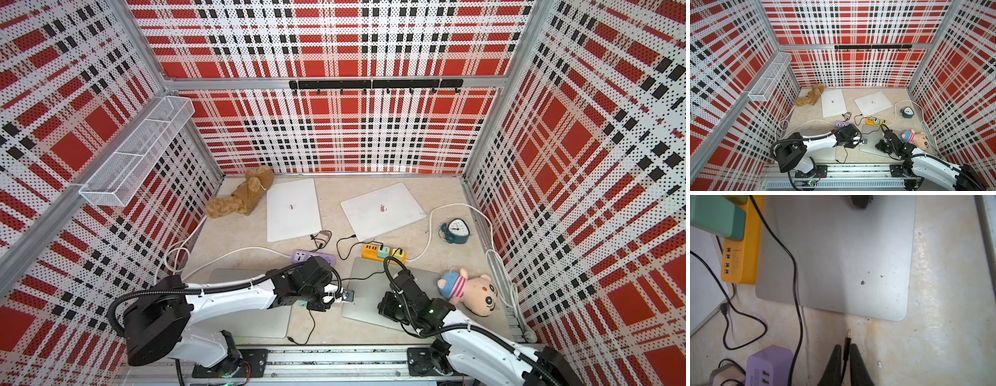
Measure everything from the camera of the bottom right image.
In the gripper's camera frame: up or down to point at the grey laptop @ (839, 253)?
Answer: Go up to aim at the grey laptop @ (839, 253).
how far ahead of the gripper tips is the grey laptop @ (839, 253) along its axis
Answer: 6.6 centimeters ahead.
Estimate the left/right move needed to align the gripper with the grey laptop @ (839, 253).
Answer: Around 0.6 centimeters to the left.
